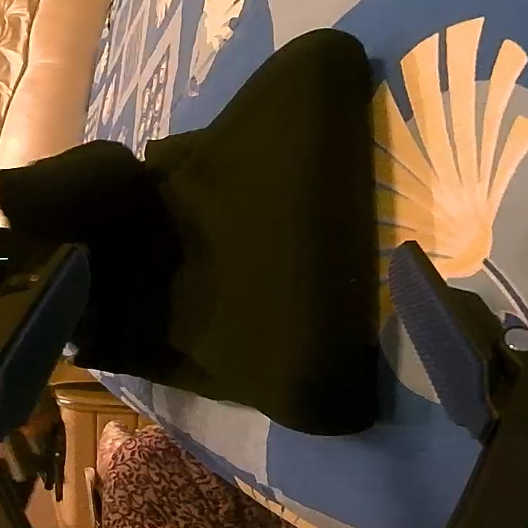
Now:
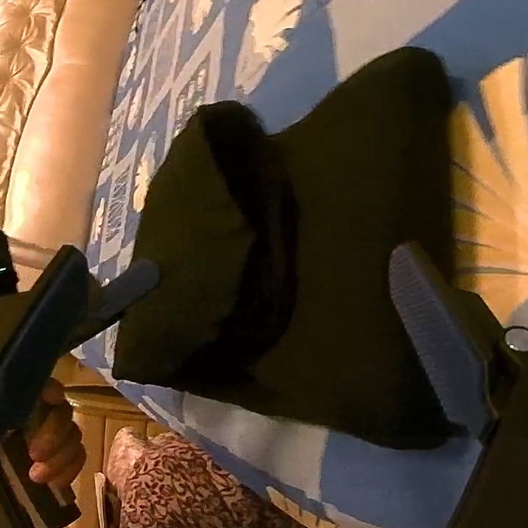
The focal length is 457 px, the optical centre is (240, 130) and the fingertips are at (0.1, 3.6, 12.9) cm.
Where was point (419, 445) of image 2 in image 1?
[348, 429]
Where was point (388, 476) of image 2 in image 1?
[323, 461]
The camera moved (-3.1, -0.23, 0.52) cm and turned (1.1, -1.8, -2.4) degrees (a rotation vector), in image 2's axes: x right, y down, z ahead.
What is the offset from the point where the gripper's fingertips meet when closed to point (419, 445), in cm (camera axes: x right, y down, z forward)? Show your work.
Same point in image 1: (348, 429)
Lens distortion: too large to triangulate
Depth by eye ~ 13.9 cm
Right of the camera ~ 7.1 cm
Down from the camera ~ 12.5 cm
Offset = (right, down, depth) - fingertips = (7.1, 12.5, 13.9) - (0.1, 3.6, 12.9) = (7.0, 8.9, 1.0) cm
Is that point where the fingertips would close? no
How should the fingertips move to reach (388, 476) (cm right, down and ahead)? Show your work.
Same point in image 1: (323, 461)
Lens distortion: too large to triangulate
Depth by eye ~ 15.8 cm
Right of the camera ~ 6.9 cm
Down from the camera ~ 16.1 cm
Offset = (right, down, depth) - fingertips = (6.9, 16.1, 15.8) - (0.1, 3.6, 12.9) = (6.8, 12.5, 2.9) cm
Is that point where the fingertips would close? no
